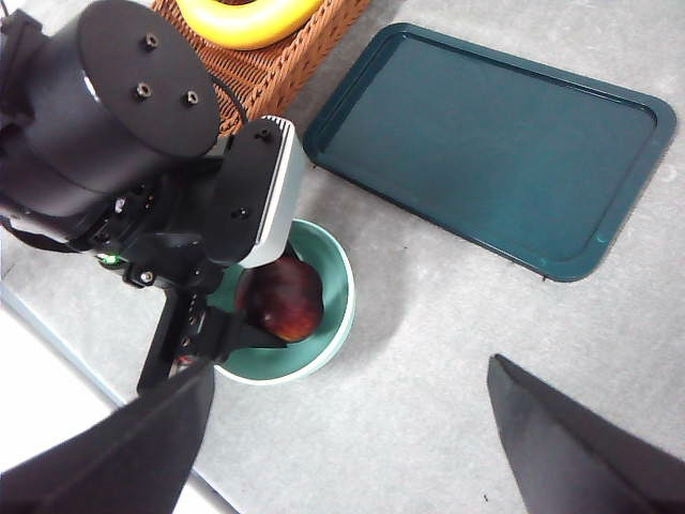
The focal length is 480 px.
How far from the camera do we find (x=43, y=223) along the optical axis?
202 mm

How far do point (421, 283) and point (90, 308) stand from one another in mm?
301

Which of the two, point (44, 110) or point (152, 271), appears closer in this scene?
point (44, 110)

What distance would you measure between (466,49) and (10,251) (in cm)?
49.0

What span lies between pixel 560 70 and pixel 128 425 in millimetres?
415

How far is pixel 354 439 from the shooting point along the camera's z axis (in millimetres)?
337

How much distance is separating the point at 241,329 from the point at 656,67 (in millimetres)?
372

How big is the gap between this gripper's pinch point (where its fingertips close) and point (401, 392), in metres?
0.230

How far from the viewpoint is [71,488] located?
7.0cm

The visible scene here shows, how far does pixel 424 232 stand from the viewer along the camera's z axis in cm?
38.2

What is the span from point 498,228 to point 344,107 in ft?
0.608

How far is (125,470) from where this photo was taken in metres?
0.083

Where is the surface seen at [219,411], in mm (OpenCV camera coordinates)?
(-100, 120, 371)

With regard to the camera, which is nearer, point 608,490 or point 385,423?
point 608,490

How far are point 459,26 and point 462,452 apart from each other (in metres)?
0.366

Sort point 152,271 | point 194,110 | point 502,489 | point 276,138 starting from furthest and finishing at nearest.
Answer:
point 502,489
point 152,271
point 276,138
point 194,110

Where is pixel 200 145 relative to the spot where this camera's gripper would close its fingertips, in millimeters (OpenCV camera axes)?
(-59, -72, 63)

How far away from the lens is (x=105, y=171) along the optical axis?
0.571 feet

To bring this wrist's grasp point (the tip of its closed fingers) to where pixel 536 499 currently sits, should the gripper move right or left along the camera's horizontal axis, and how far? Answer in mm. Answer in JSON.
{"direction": "right", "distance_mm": 37}

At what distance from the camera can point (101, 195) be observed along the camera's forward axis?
0.188 meters

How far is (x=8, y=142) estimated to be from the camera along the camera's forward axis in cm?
16.9

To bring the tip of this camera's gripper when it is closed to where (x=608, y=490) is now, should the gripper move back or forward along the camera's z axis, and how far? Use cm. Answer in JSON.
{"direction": "back", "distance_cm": 4.9}

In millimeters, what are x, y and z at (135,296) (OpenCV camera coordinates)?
(-193, 36, 433)

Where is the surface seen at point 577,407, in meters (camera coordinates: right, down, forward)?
(0.043, 0.029, 0.092)

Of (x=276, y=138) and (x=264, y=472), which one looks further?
(x=264, y=472)

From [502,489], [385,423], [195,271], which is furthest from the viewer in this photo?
[385,423]

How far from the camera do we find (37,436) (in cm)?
40.7
